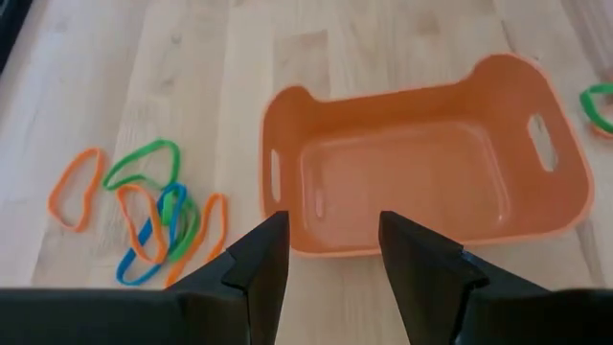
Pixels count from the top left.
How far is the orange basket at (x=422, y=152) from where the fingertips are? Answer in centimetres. 12.9 centimetres.
